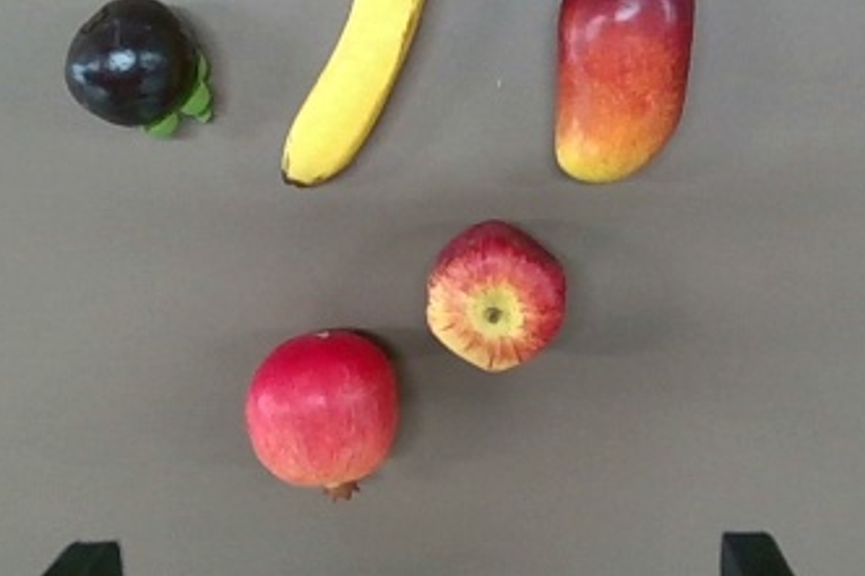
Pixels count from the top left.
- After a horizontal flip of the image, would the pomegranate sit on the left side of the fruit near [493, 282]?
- no
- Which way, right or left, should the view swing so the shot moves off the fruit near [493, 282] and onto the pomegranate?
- left
